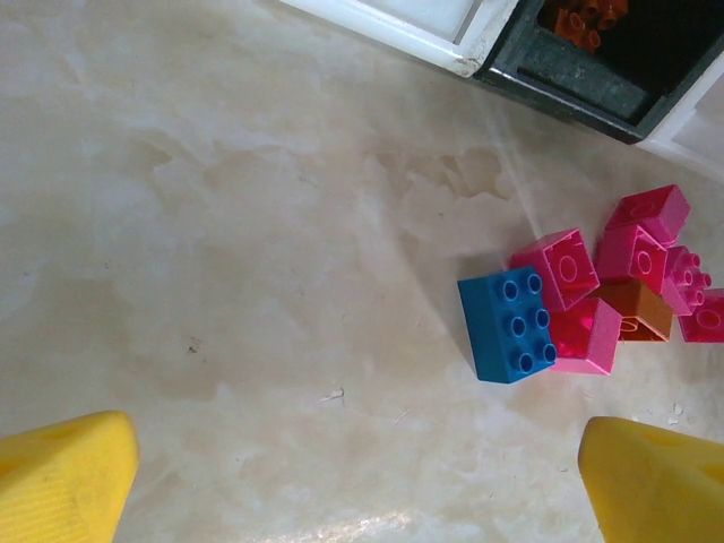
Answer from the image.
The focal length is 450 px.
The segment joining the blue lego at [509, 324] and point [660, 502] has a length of 121 mm.
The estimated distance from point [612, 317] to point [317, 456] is 152 mm.
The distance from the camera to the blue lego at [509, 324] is 191 mm.
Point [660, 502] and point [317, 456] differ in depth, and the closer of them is point [660, 502].
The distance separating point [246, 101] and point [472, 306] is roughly 129 mm.
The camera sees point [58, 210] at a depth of 137 mm.
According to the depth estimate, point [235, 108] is 168 mm from the camera.
